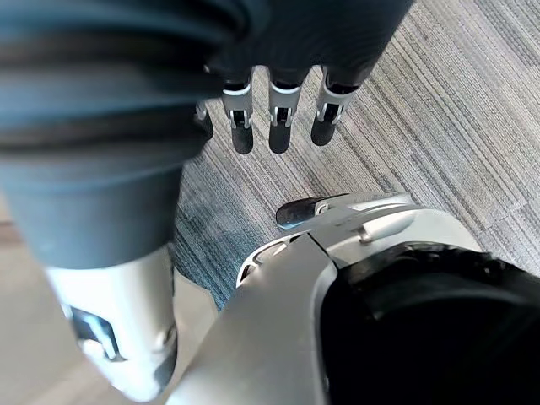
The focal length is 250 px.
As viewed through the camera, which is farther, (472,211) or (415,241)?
(472,211)

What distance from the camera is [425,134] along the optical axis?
0.565 metres

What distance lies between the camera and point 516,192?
0.558 m

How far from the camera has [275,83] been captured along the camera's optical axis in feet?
0.436

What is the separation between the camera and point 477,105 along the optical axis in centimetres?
55.2

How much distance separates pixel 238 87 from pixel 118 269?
0.108 m

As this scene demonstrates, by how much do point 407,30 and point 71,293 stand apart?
73.3cm

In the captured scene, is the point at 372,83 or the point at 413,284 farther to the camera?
the point at 372,83

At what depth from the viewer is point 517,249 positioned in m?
0.569

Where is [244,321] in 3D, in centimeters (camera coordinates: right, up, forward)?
(-0.7, -4.2, 9.8)

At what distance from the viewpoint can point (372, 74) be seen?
0.562 meters

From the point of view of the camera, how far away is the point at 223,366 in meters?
0.085

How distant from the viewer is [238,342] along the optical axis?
0.299 feet

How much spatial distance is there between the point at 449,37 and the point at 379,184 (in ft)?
1.135

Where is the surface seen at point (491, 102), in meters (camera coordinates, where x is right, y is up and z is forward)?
(0.497, 0.240, 0.549)

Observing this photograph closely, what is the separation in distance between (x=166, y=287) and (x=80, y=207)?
0.035 m

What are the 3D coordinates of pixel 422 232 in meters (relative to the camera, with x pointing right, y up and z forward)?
(0.084, -0.011, 0.134)

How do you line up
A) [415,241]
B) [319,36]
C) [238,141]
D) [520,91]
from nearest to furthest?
[319,36] → [415,241] → [238,141] → [520,91]

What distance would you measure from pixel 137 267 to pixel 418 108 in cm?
66.7

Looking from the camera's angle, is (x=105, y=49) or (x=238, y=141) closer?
(x=105, y=49)

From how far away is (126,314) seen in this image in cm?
6.9

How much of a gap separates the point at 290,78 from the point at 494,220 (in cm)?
68.2

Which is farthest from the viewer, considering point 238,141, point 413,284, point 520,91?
point 520,91
